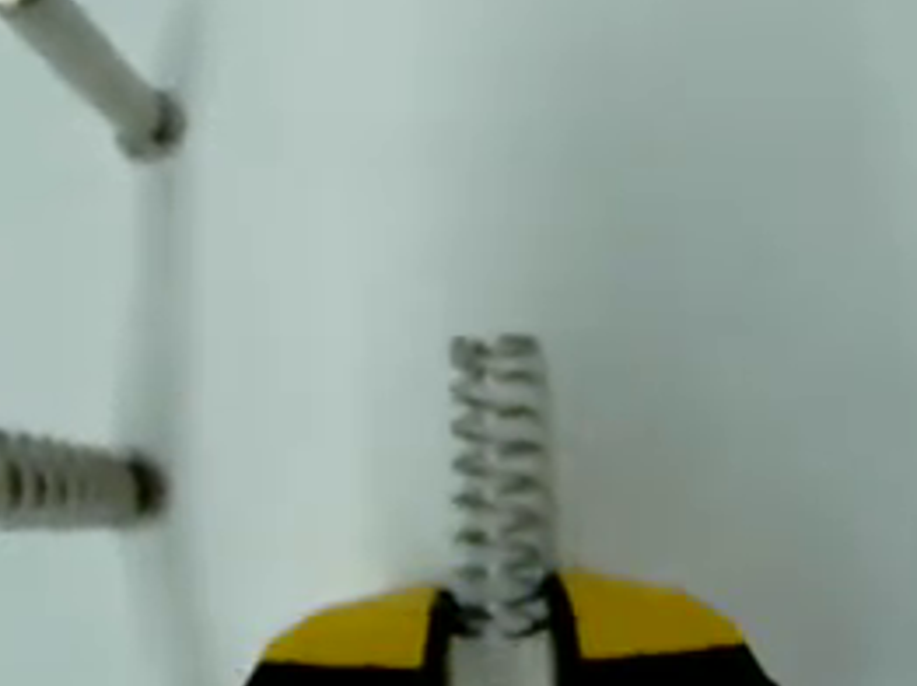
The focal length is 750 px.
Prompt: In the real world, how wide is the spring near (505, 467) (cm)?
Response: 1.6 centimeters.

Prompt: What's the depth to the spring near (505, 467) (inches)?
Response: 4.8 inches.

